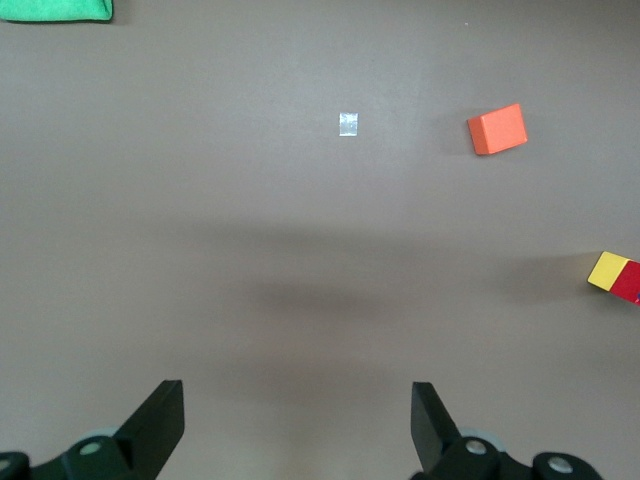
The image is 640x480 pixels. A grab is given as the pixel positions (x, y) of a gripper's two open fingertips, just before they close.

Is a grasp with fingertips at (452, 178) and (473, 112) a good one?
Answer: No

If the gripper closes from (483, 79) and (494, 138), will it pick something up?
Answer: No

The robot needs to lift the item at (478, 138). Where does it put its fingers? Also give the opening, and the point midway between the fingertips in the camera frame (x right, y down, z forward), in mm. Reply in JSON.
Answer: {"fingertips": [[483, 98], [509, 160]], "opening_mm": 90, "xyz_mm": [228, -151, 507]}

